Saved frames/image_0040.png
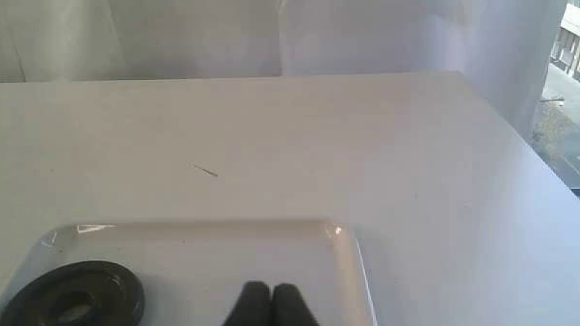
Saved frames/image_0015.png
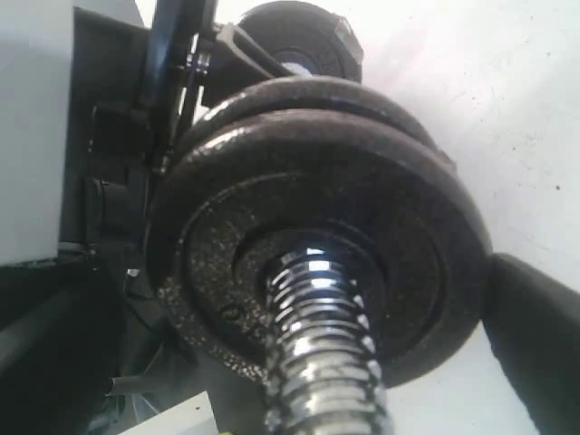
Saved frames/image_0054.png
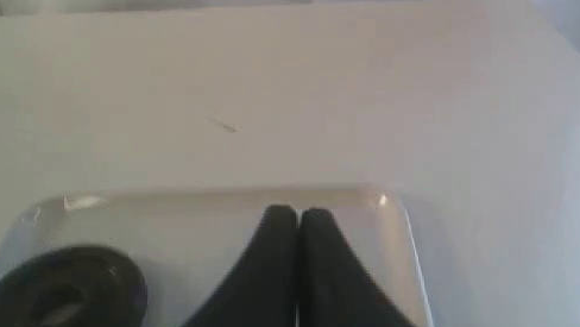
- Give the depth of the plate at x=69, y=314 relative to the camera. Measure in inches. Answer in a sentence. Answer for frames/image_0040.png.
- The plate at x=69, y=314 sits about 12.8 inches away.
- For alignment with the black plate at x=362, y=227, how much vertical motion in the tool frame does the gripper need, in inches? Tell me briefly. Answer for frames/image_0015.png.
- 1.3 inches up relative to the gripper axis.
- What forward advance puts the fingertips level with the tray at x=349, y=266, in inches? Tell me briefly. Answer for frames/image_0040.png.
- 8.2 inches.
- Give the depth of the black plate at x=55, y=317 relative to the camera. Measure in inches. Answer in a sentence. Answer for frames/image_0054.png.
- I'd estimate 12.8 inches.
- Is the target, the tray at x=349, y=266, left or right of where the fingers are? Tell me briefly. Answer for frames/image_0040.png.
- From what I can see, right.
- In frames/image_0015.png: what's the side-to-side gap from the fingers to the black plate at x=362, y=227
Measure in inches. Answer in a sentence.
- I'd say 0.6 inches right.
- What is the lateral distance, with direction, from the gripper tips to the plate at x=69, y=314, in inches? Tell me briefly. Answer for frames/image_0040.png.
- Roughly 5.3 inches left.
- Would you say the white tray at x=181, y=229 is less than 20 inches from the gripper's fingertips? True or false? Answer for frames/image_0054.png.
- True.
